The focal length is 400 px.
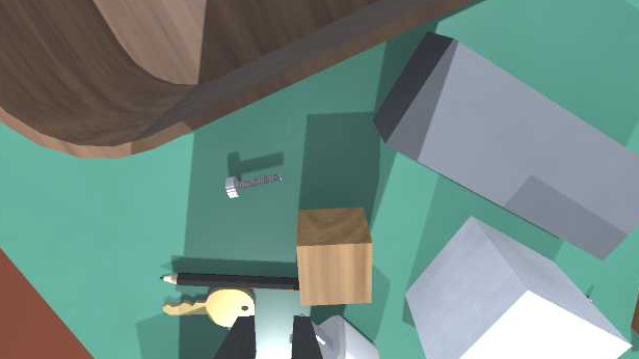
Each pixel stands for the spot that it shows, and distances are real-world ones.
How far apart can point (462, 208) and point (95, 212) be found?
18.3cm

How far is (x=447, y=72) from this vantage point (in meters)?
0.142

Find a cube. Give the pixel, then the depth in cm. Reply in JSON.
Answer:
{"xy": [506, 307], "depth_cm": 15.7}

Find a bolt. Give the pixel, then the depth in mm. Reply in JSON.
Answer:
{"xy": [246, 184], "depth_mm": 187}

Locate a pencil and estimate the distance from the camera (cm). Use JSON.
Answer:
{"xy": [233, 281], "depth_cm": 21.0}

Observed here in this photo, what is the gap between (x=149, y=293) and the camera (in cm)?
21.9

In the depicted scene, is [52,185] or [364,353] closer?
[52,185]

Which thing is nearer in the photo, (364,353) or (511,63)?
(511,63)

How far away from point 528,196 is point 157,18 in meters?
0.165

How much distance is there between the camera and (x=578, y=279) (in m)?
0.223

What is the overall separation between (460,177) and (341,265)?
0.062 metres

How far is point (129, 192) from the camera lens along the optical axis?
0.637 ft

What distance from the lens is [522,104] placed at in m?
0.147

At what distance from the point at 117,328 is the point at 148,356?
26 mm

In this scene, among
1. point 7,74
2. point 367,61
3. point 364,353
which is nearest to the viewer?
point 7,74

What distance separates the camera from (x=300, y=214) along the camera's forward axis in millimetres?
196

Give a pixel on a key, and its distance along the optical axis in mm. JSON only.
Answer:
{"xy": [217, 305], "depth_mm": 220}

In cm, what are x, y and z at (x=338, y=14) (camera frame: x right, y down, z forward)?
(0.8, -6.6, 16.1)

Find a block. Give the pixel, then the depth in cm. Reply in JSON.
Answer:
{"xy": [334, 256], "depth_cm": 17.3}

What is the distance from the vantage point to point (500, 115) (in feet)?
0.488

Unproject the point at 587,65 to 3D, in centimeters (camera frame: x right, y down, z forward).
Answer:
(11.7, -4.9, 17.5)

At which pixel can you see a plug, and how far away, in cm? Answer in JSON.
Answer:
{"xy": [343, 344], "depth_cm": 20.5}

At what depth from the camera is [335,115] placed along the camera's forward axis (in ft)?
0.594
